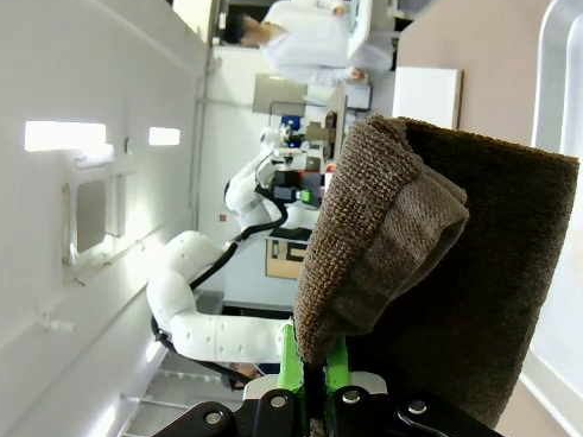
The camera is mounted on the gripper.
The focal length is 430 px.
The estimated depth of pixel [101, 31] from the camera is 2.9 m.
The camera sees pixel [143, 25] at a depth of 3.7 m.
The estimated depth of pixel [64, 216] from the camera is 2.7 m.
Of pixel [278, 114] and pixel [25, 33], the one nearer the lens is pixel [25, 33].
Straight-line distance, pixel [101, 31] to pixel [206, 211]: 3.3 m.
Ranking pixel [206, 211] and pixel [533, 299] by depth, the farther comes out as pixel [206, 211].
